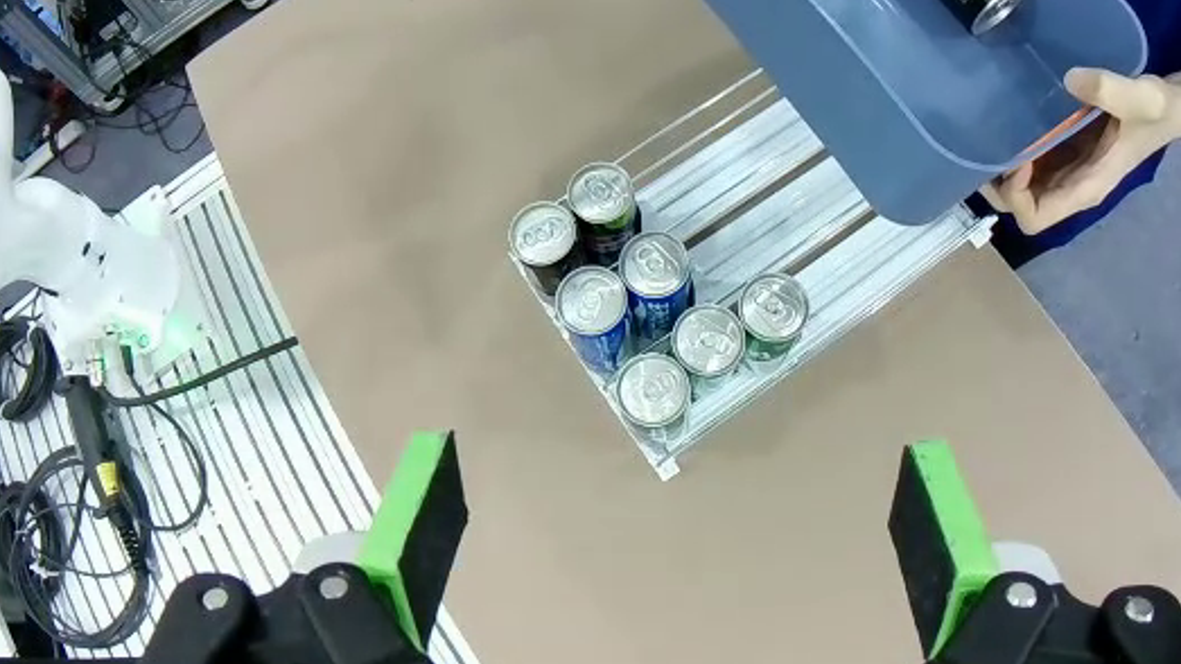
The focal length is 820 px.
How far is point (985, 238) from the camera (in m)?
0.73
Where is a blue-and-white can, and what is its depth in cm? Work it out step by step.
Position in the image: (592, 290)
Endpoints: (558, 320), (626, 320)
Size in pixels = 626 − 558 = 68 px
Real size ≈ 4.9 cm
Distance from the camera = focal length × real size / size in pixels = 820 × 4.9 / 68 = 59.1 cm
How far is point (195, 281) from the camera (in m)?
0.88
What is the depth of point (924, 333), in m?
0.71
